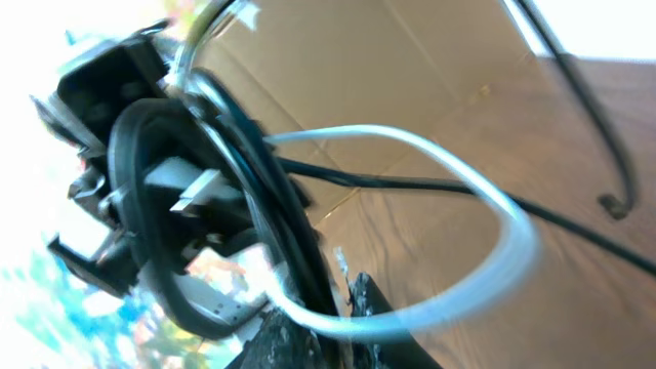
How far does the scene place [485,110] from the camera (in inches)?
33.22

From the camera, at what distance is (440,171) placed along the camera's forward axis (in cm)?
78.5

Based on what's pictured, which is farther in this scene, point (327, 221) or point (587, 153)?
point (327, 221)

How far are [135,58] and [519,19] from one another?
0.957 m

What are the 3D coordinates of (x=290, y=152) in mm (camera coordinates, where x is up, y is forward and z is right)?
(90, 990, -102)

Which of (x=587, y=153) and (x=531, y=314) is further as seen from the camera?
(x=587, y=153)

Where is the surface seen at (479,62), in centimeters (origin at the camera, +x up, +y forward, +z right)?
(32.5, 89.1, 41.6)

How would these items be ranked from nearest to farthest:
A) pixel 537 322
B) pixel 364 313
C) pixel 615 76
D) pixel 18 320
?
pixel 364 313, pixel 537 322, pixel 615 76, pixel 18 320

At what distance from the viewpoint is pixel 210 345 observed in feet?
4.222

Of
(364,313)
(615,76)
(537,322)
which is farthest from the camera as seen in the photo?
(615,76)

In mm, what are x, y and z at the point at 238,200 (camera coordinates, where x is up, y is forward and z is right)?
(-8, 154, -40)

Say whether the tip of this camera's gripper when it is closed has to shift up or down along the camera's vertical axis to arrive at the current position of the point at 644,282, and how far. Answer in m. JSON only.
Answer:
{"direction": "down", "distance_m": 0.072}

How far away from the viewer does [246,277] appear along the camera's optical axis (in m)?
1.165

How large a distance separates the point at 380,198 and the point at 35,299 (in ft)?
4.240

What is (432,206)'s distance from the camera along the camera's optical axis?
70.8 cm

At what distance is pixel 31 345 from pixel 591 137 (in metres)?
1.854

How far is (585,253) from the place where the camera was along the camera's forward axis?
0.415 m

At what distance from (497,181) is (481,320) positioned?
28.0cm

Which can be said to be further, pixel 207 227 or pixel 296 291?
pixel 207 227

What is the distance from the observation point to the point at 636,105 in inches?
20.66

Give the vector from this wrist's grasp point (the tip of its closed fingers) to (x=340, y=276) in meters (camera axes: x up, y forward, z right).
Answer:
(-0.181, 0.672, 0.037)

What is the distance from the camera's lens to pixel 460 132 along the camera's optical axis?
2.777 ft

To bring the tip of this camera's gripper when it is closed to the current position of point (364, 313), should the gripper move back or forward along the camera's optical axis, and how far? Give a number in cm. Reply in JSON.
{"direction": "back", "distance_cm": 2.1}

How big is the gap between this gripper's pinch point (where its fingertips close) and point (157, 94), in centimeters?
14.1

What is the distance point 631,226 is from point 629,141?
16.0 cm

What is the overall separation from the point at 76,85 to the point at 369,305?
6.09 inches

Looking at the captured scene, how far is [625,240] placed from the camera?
39.3cm
